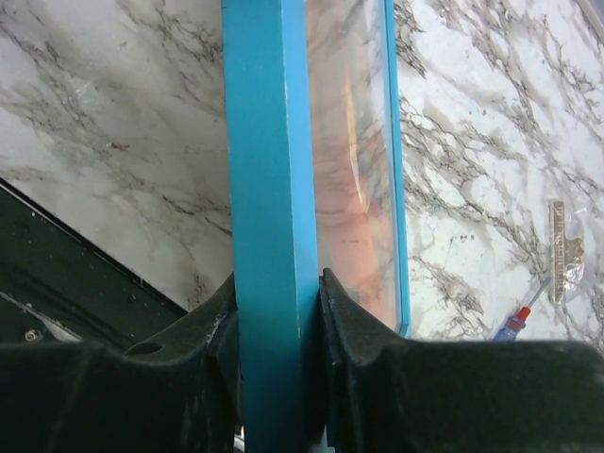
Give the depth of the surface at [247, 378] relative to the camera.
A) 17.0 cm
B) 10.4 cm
B)
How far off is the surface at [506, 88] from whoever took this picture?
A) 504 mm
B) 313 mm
A)
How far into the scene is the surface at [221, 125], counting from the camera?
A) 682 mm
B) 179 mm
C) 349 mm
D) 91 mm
C)
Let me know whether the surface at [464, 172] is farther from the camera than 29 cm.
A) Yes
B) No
A)
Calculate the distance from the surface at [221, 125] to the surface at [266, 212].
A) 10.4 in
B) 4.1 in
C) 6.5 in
A)
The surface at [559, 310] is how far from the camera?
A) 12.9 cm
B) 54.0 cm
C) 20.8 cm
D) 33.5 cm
B)
